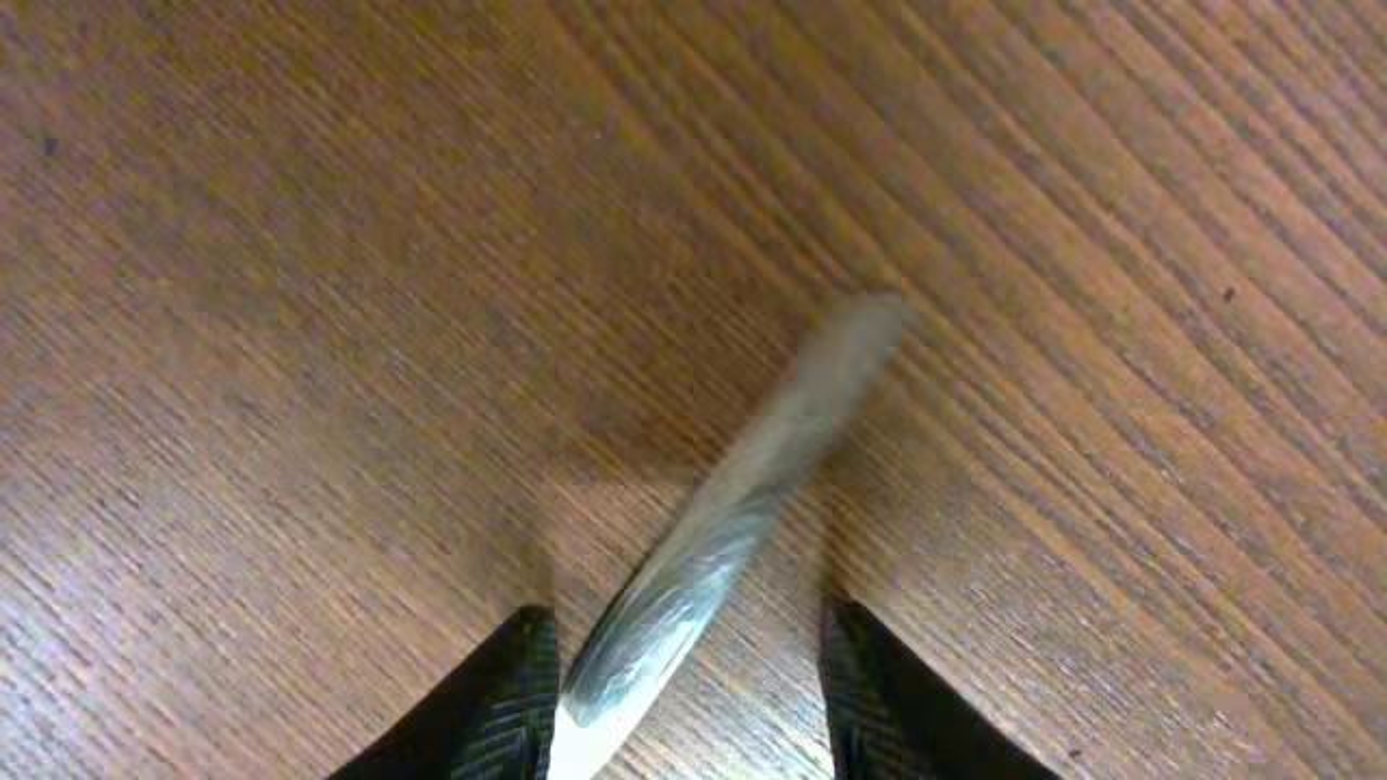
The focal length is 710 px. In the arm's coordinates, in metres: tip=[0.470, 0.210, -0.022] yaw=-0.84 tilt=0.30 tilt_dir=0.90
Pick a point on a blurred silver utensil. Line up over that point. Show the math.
Blurred silver utensil: pixel (759, 464)
Going straight down, the gripper lands at: (689, 640)
Gap right in the picture: about 0.008 m
Gap up in the picture: about 0.028 m
Picture right, in the arm's axes = (cos(yaw), sin(yaw)) = (cos(-0.84), sin(-0.84)) = (0.667, -0.745)
Picture up, in the arm's axes = (-sin(yaw), cos(yaw)) = (0.745, 0.667)
Move = gap right * picture right + gap up * picture up = 0.008 * (0.667, -0.745) + 0.028 * (0.745, 0.667) = (0.026, 0.013) m
New position = tip + move = (0.470, 0.210) + (0.026, 0.013) = (0.496, 0.223) m
Length of the move = sqrt(0.026^2 + 0.013^2) = 0.029 m
Lined up before the move (within 0.02 m)? 0.029 >= 0.02, so no
